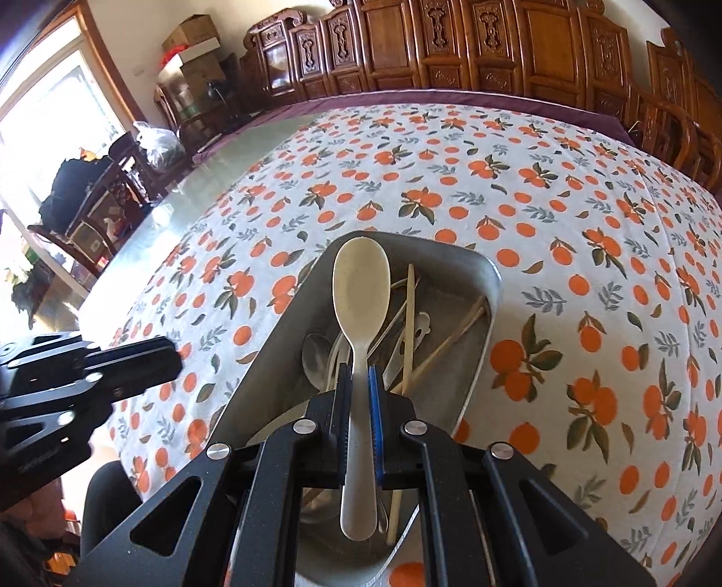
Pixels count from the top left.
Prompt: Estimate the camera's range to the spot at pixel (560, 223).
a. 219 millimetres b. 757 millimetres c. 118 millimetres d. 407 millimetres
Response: a.

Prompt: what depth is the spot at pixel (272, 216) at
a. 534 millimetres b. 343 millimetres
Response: b.

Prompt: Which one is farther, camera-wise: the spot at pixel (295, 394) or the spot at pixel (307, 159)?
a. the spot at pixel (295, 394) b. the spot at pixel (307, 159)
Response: b.

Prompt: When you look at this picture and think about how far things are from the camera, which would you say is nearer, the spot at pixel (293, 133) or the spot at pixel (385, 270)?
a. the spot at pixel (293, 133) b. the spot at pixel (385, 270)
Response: b.

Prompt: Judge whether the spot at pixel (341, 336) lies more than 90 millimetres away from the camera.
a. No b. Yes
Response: b.

